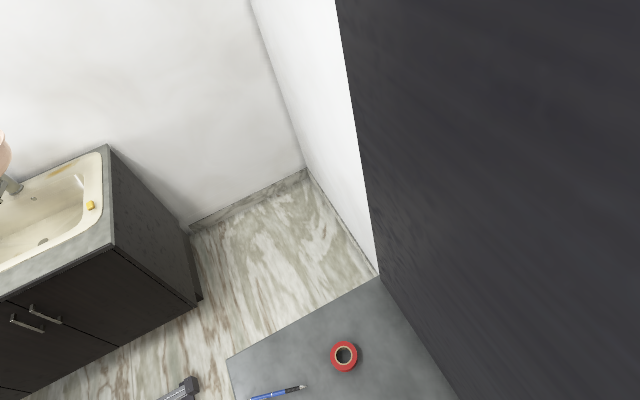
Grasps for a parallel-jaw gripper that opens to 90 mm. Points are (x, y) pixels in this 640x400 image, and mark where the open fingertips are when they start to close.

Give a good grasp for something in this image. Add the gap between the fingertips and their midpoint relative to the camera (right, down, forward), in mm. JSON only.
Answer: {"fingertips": [[328, 368], [359, 346]], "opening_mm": 86, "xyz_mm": [55, 361, 777]}

